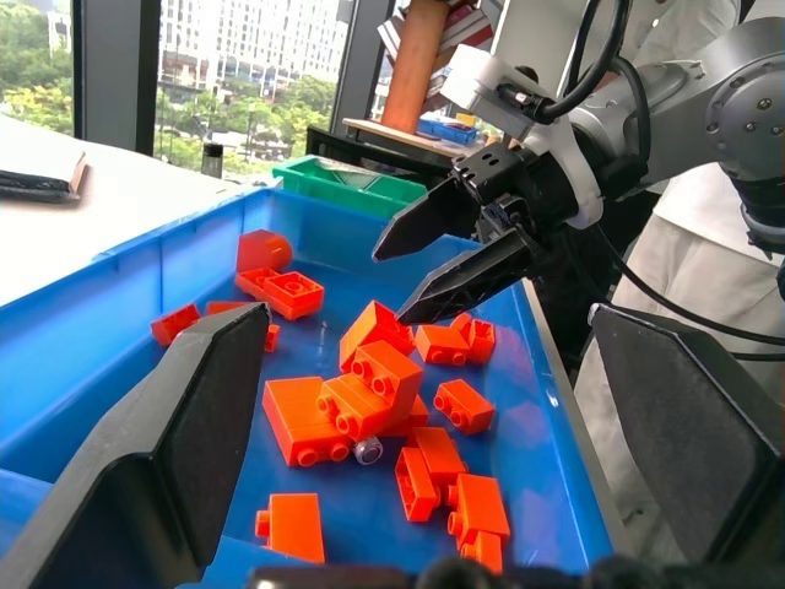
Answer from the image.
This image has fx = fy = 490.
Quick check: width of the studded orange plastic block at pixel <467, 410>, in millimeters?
The studded orange plastic block at pixel <467, 410>: about 23 millimeters.

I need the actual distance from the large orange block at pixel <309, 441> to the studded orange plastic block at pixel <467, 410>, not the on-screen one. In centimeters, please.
It comes to 9.5 centimeters.

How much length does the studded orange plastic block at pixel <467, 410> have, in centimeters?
Around 3.6 centimeters, longest side.

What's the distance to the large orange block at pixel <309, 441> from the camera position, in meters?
Estimated at 0.221 meters.

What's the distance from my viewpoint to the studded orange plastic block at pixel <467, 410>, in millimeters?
I'd say 272 millimeters.

